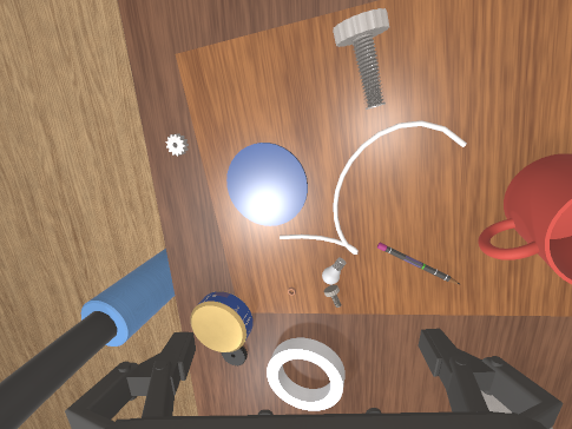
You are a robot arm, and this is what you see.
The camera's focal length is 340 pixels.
- ok so the bolt at [365, 48] and the spot at pixel [383, 156], which one is further away from the camera in this shot
= spot at pixel [383, 156]
- Along the viewing direction, how far away is the coaster at [267, 184]? [inches]
= 16
- What's the depth of the bulb at [333, 271] in this frame? [inches]
= 16
- Estimate the real-world distance between the bulb at [333, 271] and the spot at pixel [357, 123]. [inches]
= 7
- Quick one: the spot at pixel [300, 344] nearer the lens than the pencil at [416, 263]?
= no
